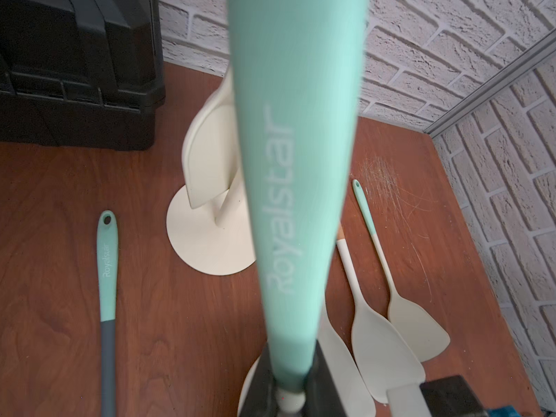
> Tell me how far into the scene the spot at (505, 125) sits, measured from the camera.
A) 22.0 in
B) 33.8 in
A) 22.0 in
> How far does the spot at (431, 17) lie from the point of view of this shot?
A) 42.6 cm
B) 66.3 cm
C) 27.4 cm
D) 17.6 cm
A) 42.6 cm
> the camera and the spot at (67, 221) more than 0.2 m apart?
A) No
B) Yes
B) Yes
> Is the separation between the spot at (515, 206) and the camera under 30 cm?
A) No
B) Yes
A) No
